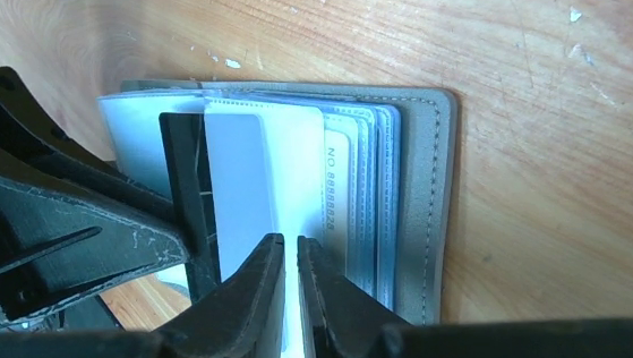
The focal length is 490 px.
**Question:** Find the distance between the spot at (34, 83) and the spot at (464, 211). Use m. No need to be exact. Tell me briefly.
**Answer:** From the spot at (34, 83) to the spot at (464, 211) it is 0.33 m.

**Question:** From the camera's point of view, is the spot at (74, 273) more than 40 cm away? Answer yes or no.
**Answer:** no

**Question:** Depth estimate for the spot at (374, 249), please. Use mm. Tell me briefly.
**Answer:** In this image, the depth of the spot at (374, 249) is roughly 141 mm.

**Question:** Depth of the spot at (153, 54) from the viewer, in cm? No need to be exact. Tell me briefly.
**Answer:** Relative to the camera, the spot at (153, 54) sits at a depth of 22 cm.

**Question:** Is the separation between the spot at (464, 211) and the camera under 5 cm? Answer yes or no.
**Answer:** no

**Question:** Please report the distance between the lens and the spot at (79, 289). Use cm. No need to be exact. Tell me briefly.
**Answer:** From the viewpoint of this photo, the spot at (79, 289) is 19 cm away.

